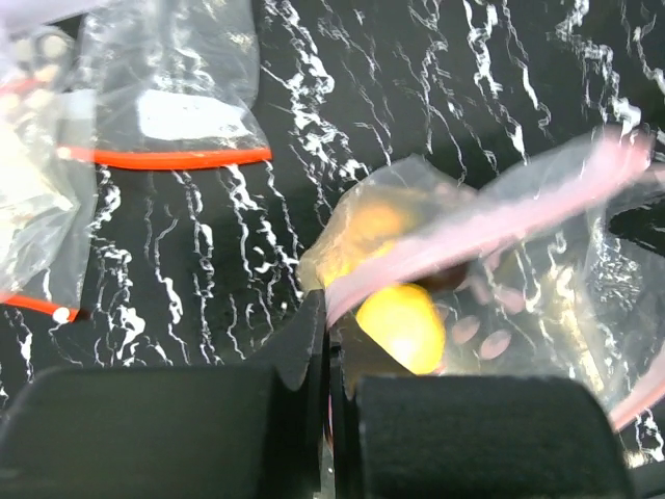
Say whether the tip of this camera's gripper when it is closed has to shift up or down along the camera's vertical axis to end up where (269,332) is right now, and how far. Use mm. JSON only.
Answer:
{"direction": "down", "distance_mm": 66}

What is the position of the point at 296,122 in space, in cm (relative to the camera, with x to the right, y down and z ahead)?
(-4.4, -15.5, 47.9)

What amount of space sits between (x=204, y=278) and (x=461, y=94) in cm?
36.6

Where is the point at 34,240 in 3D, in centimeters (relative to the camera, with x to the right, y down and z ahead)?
(-34.1, -1.4, 45.6)

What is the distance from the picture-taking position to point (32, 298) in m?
0.454

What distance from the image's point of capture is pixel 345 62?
488mm

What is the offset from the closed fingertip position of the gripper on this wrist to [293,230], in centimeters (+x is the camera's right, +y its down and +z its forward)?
(-4.4, -4.5, 30.9)

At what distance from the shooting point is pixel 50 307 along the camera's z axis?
0.451m

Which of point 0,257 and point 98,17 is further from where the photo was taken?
point 98,17

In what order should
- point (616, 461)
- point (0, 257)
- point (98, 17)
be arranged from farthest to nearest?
point (98, 17) → point (0, 257) → point (616, 461)

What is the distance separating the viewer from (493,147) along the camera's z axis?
45.9 centimetres

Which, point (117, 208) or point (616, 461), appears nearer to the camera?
point (616, 461)

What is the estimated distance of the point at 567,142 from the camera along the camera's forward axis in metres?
0.454

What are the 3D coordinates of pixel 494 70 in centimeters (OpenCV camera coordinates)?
(18.9, -21.6, 47.4)

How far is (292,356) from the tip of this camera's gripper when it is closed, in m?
0.060

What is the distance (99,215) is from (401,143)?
1.198ft

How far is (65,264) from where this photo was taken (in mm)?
459

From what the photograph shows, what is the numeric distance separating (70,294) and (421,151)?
431 millimetres

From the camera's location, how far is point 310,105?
0.481 metres

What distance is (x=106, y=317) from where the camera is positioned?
0.455 m

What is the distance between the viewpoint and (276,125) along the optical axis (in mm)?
480

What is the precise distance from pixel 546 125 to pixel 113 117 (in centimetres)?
49.5

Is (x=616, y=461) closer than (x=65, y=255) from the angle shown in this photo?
Yes

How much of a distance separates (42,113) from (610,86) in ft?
2.153

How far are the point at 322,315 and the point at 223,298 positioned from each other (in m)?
0.351

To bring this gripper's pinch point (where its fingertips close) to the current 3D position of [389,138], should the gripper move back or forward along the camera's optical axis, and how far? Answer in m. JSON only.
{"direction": "forward", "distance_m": 0.319}

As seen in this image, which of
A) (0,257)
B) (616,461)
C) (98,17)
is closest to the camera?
(616,461)
